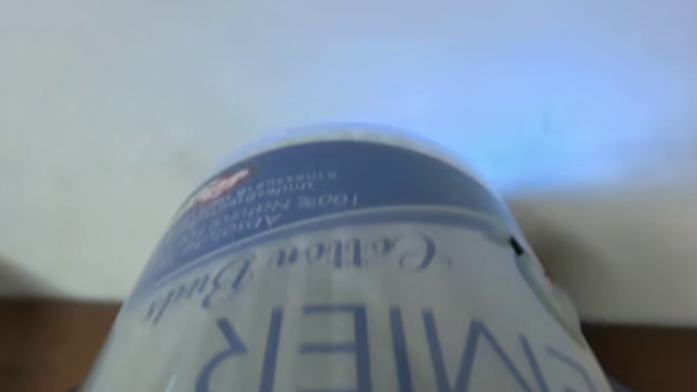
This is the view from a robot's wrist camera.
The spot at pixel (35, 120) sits 33 centimeters from the camera.
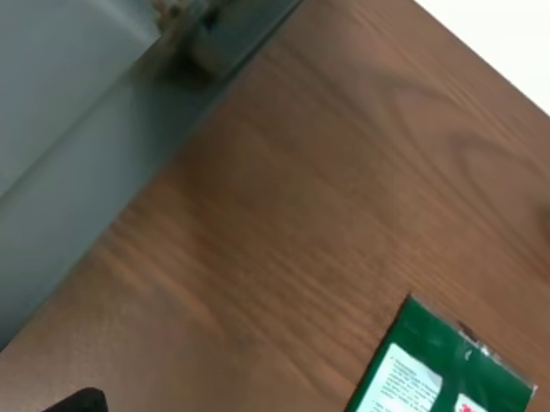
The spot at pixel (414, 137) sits 46 centimeters from the camera.
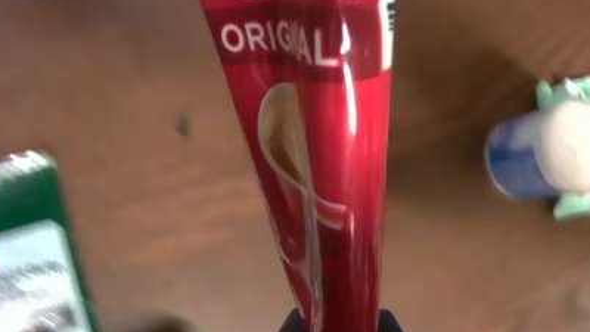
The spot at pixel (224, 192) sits 36 centimeters from the camera.
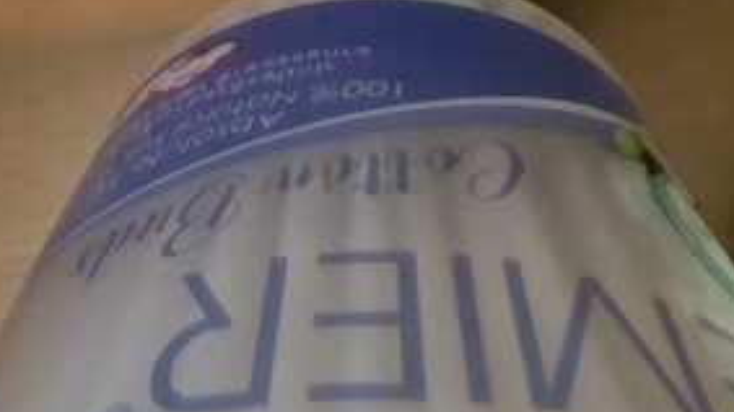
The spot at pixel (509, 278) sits 6 centimeters from the camera.
